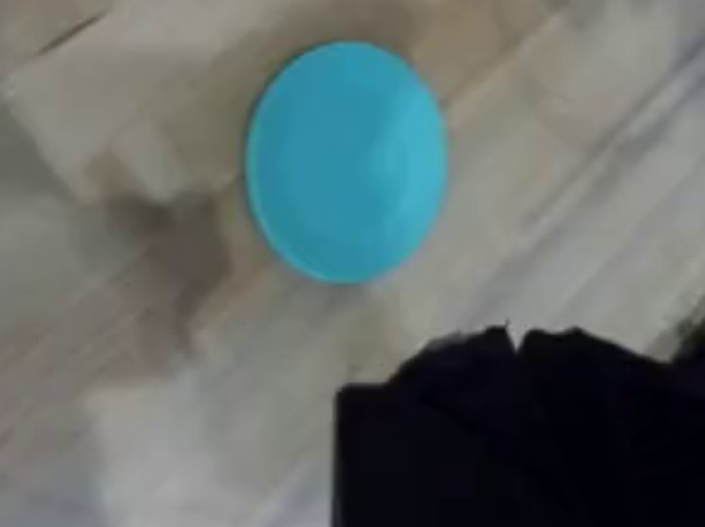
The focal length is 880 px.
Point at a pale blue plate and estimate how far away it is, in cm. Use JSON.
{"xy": [347, 133], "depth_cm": 42.6}
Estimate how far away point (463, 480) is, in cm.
14.5
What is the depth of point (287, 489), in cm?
43.7
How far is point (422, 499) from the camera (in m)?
0.141
